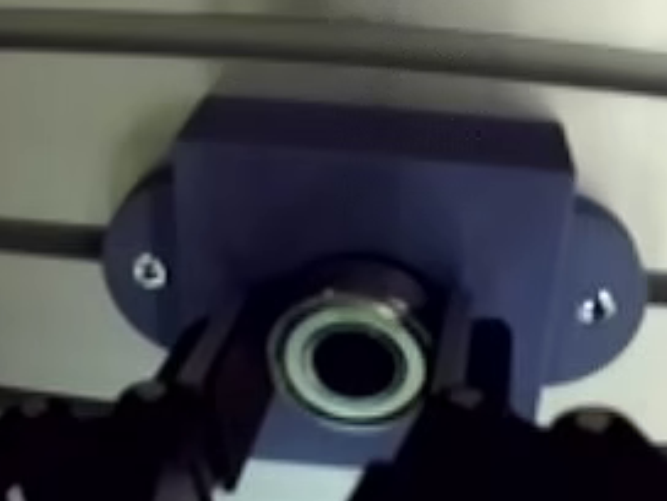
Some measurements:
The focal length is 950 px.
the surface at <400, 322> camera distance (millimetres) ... 172
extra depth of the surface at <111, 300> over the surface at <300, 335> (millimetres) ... 47
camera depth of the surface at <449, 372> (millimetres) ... 153
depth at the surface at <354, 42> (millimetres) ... 189
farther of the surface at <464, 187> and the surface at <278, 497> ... surface at <278, 497>
